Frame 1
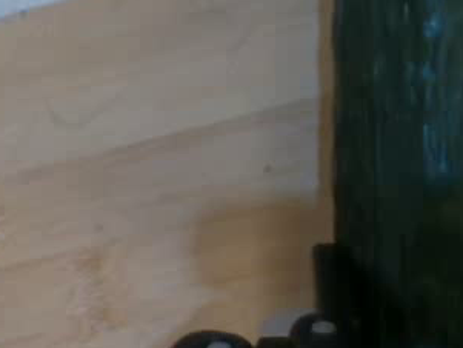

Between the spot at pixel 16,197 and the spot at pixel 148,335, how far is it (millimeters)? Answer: around 56 mm
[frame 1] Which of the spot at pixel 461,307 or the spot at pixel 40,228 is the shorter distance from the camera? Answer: the spot at pixel 461,307
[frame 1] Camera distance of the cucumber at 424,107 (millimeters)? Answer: around 161 mm
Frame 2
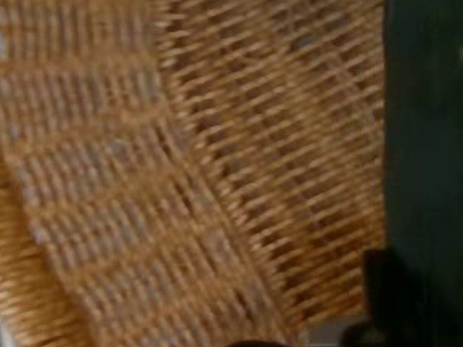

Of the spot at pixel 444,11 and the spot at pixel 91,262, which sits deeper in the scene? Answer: the spot at pixel 91,262
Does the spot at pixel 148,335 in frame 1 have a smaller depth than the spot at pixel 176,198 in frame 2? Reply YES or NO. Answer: YES
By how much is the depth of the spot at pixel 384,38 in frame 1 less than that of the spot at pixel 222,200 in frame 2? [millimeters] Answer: 166 mm
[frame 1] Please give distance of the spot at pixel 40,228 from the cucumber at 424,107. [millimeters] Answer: around 143 mm
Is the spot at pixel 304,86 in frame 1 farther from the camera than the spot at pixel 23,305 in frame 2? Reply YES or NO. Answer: NO
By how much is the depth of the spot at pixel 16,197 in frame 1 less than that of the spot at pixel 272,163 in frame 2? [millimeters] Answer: 51 mm
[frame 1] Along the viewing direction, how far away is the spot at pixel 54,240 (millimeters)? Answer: around 269 mm
